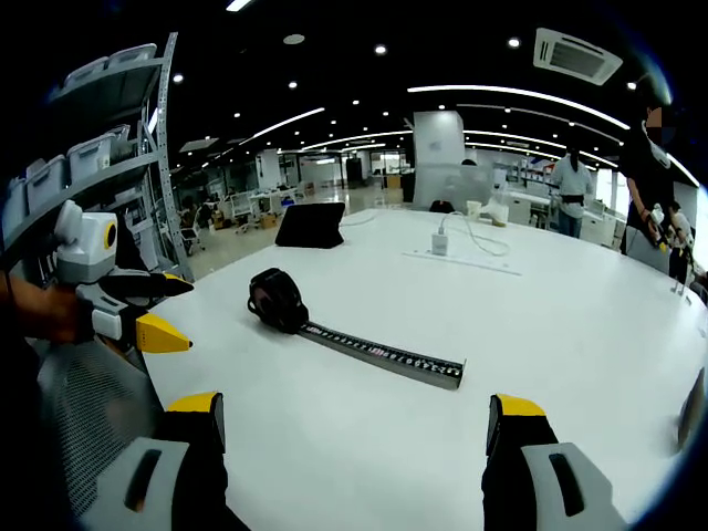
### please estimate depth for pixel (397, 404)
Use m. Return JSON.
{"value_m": 0.209}

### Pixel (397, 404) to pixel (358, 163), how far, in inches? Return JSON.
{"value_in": 212.9}

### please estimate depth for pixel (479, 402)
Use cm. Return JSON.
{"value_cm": 19.3}

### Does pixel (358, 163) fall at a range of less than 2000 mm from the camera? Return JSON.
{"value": false}

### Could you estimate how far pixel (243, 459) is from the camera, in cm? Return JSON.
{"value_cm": 15.2}

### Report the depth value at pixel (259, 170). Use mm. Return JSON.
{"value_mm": 4868}

